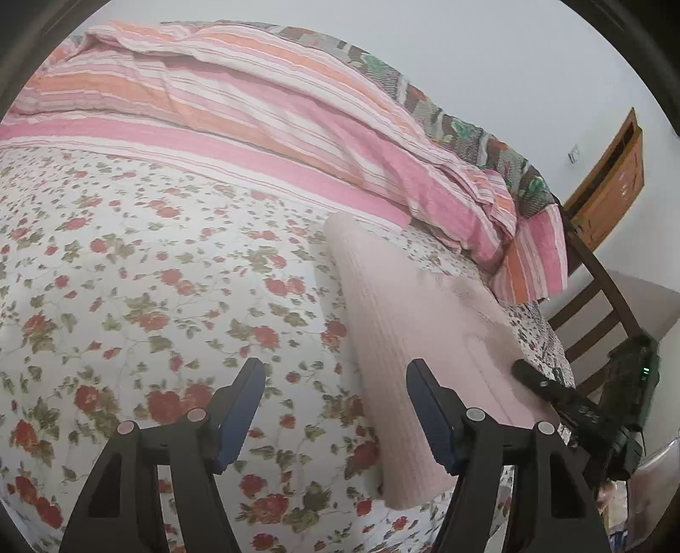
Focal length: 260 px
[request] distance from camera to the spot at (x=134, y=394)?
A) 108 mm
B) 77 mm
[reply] A) 108 mm
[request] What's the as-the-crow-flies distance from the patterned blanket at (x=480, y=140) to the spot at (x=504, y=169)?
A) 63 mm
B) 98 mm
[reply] B) 98 mm
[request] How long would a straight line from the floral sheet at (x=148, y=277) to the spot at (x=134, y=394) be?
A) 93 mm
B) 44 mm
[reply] A) 93 mm
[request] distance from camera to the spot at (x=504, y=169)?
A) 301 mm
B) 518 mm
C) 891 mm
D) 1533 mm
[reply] B) 518 mm
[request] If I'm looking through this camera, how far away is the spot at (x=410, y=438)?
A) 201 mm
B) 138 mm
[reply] B) 138 mm
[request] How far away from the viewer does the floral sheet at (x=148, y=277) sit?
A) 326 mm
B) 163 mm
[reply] B) 163 mm
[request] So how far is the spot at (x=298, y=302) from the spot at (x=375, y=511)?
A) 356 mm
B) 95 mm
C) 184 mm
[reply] C) 184 mm
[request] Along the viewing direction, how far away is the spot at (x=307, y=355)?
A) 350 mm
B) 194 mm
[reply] B) 194 mm
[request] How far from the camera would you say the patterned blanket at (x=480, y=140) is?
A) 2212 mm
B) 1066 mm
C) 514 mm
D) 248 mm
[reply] C) 514 mm
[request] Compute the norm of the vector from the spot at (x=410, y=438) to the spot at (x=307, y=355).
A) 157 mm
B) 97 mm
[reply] B) 97 mm
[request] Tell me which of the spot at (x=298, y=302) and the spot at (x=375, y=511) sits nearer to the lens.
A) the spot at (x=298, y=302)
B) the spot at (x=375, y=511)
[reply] B) the spot at (x=375, y=511)
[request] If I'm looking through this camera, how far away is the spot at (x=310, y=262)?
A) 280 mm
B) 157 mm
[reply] A) 280 mm
